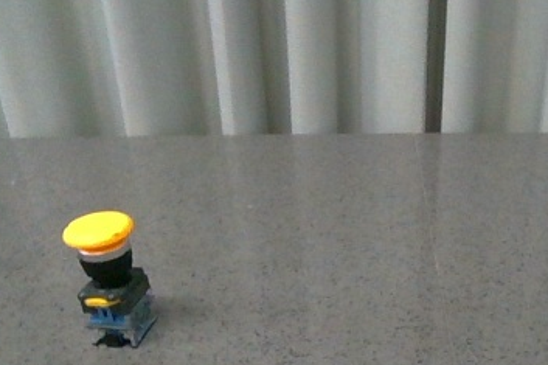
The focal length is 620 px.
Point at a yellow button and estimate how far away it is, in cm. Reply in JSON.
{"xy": [103, 232], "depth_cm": 34.5}
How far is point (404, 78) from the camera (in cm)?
71.1
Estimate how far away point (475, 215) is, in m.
0.528
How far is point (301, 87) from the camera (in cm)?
71.0
